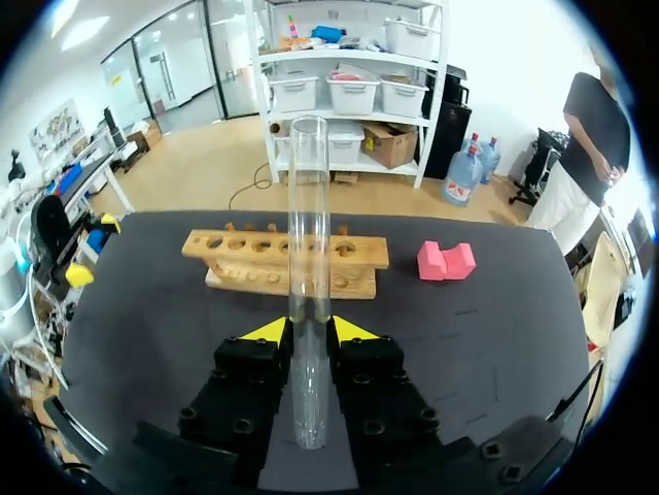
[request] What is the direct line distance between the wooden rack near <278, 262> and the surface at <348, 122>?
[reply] About 157 cm
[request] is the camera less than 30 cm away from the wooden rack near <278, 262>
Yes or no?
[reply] Yes
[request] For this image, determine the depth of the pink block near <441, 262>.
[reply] About 27 cm
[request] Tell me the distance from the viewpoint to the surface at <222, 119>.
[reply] About 291 cm
